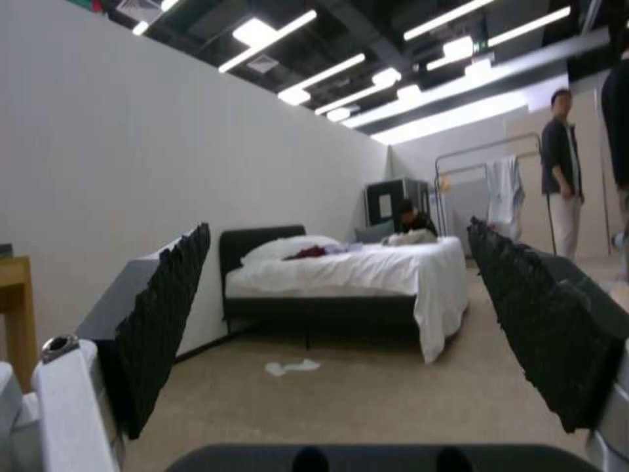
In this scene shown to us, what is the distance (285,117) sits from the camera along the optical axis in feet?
13.75

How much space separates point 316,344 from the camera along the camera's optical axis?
2612 mm

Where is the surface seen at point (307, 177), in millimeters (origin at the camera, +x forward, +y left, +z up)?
(4481, 101, 618)

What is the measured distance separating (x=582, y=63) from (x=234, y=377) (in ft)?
23.30

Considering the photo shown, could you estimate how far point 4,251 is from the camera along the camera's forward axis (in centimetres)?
169.2

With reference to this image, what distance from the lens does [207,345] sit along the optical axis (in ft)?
9.54

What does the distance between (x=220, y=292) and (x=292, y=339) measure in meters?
0.82

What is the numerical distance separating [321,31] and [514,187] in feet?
13.69

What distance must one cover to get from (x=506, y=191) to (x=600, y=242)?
183.8 cm

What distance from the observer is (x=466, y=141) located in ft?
19.79

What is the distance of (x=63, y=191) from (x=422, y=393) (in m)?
2.45

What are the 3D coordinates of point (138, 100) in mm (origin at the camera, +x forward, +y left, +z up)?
(2614, 1450, 836)

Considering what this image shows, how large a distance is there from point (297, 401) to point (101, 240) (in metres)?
1.67

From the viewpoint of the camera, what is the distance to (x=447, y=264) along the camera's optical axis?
2.44 meters

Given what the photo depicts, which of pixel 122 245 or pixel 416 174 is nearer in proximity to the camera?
pixel 122 245

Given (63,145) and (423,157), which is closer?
(63,145)

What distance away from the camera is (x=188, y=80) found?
3.03 meters

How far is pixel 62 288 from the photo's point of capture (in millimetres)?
2078

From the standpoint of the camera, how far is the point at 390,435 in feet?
4.46

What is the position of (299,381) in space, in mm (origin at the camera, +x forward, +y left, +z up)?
(2016, 95, -688)

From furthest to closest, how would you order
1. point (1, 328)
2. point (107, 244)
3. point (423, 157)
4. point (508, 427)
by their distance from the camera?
point (423, 157), point (107, 244), point (1, 328), point (508, 427)

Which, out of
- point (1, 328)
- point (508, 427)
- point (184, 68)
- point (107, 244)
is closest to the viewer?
point (508, 427)

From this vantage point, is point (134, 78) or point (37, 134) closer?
point (37, 134)
